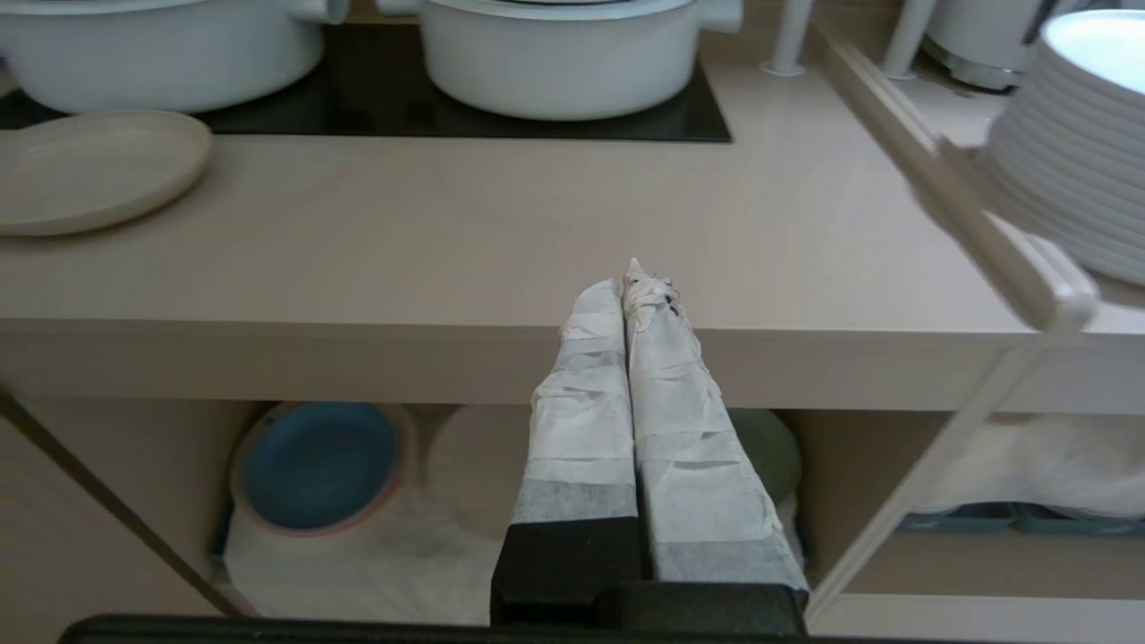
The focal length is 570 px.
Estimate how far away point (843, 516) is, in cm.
65.0
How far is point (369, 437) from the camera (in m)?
0.793
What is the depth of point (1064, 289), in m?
0.379
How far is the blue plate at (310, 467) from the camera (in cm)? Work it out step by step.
True span ≈ 19.4 cm
Opposite edges: (245, 467), (398, 467)
Apparent span = 398 - 245 = 153 px
Depth = focal length * true span / apparent span = 570 * 19.4 / 153 = 72.3 cm
